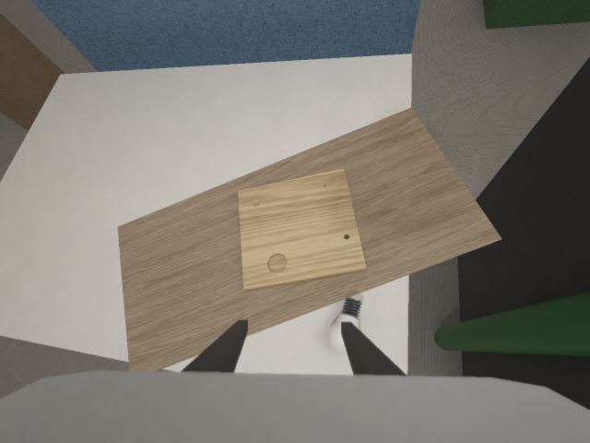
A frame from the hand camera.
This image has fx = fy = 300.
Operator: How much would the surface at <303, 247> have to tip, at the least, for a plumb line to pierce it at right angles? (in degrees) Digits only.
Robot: 0
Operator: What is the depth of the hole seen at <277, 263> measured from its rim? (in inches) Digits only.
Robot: 0.4
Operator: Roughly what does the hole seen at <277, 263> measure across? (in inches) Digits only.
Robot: 1.3
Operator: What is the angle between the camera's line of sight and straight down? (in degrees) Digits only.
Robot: 25
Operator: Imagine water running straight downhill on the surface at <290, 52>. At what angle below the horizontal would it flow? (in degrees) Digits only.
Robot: 90
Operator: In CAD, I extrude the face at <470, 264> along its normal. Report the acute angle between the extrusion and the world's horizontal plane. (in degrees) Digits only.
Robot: 0
